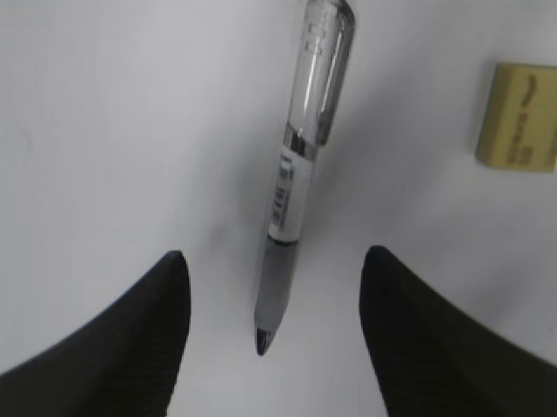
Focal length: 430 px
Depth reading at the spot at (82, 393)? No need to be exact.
6 cm
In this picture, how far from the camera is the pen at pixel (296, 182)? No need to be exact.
14 cm
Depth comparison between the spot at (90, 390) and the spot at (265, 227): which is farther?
the spot at (265, 227)
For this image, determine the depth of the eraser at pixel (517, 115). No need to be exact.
13 cm
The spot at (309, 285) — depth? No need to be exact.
17 cm
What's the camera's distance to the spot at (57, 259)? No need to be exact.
16 cm
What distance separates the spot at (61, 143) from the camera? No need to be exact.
14 cm
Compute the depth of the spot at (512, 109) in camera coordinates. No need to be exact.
13 cm
